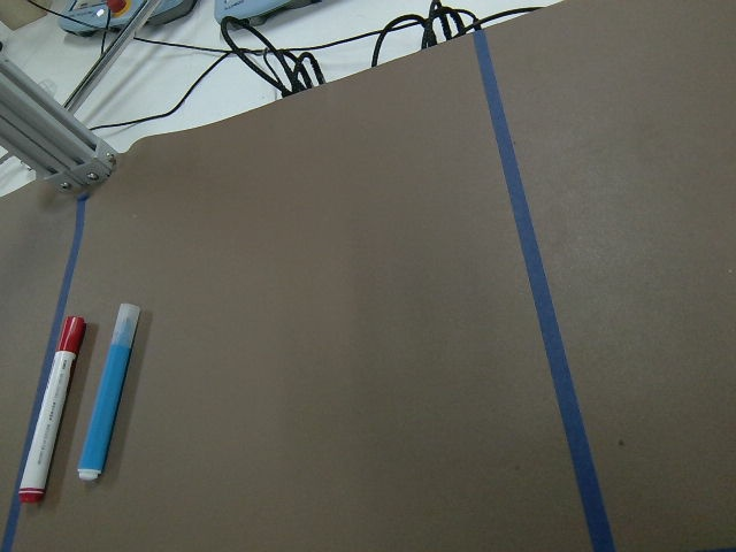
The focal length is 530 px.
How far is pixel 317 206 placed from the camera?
0.423 meters

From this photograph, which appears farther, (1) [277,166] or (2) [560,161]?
(1) [277,166]

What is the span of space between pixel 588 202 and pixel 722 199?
7.5 cm

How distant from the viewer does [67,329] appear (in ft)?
1.437

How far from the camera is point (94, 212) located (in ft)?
1.692

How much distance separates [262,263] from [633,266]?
26.0 cm

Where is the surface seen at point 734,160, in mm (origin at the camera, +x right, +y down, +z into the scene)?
(225, -70, 325)

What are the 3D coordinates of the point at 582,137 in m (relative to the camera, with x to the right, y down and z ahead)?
(0.149, -0.095, 0.368)

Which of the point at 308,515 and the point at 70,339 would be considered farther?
the point at 70,339

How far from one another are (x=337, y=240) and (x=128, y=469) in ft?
0.722

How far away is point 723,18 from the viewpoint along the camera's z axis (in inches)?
14.69

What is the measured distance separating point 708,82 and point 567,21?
12.1cm

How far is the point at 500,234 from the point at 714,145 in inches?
5.61

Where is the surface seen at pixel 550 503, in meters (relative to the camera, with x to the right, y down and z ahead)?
(0.094, 0.119, 0.275)

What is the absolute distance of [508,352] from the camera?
1.044 ft

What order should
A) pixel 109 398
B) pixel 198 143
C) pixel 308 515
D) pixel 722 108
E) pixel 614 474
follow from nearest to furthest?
pixel 614 474
pixel 308 515
pixel 722 108
pixel 109 398
pixel 198 143

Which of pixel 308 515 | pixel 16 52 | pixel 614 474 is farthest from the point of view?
pixel 16 52

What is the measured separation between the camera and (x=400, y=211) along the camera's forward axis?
1.287 ft

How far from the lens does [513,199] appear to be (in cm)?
36.5

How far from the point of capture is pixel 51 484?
0.388 meters

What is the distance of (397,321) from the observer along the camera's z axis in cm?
35.3

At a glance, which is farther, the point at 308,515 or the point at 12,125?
the point at 12,125

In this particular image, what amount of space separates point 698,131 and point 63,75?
0.946 metres
